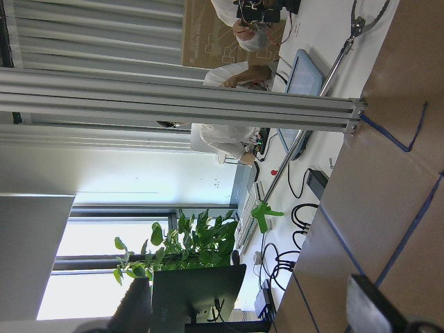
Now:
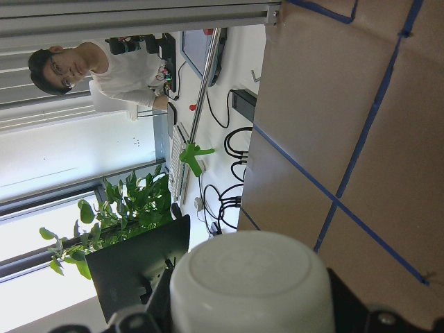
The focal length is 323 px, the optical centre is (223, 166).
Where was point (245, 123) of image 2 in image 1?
[313, 200]
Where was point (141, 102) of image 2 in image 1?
[231, 154]
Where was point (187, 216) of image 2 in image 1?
[244, 265]
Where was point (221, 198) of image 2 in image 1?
[278, 259]
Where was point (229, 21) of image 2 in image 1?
[315, 127]
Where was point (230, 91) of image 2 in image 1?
[308, 170]
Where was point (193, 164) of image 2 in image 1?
[261, 221]
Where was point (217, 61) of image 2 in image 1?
[303, 142]
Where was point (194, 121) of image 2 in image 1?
[272, 184]
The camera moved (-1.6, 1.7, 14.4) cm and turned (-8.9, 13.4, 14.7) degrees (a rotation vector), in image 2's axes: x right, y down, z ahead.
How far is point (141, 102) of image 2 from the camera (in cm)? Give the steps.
Match in image 1: (231, 154)
Lens distortion: small
Without the rotation = (231, 154) rotated by (8.9, -13.4, -14.7) degrees = (144, 111)
Disparity in y = 111 - 102 = 9 px, too small to triangulate
Depth by eye ≈ 163.7 cm
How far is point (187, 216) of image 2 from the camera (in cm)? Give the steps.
Match in image 1: (244, 265)
Lens distortion: small
Without the rotation = (244, 265) rotated by (8.9, -13.4, -14.7) degrees = (187, 214)
Disparity in y = 214 - 216 = -2 px, too small to triangulate
Depth by eye ≈ 100.6 cm
